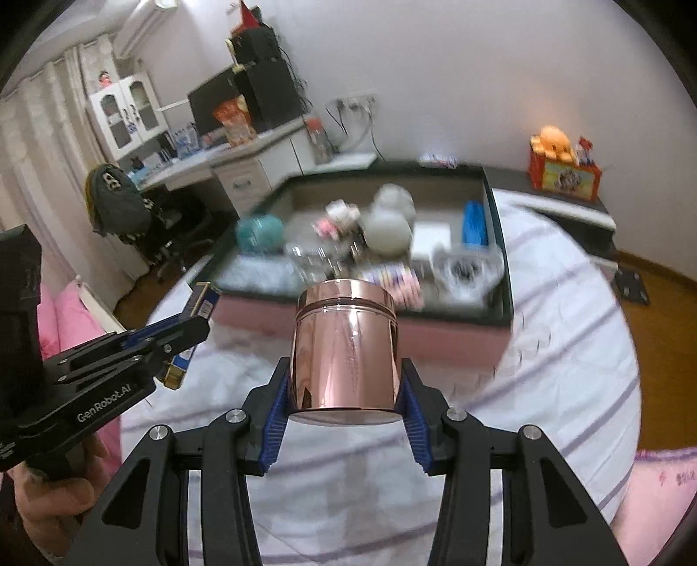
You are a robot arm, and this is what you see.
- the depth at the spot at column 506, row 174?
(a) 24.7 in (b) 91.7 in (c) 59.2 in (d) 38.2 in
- (d)
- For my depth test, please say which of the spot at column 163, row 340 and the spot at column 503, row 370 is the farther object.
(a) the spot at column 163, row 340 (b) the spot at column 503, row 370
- (b)
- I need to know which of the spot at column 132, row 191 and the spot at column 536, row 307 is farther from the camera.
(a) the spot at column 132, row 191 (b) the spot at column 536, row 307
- (a)
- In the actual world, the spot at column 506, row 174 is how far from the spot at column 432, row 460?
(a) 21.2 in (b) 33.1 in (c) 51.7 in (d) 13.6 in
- (c)
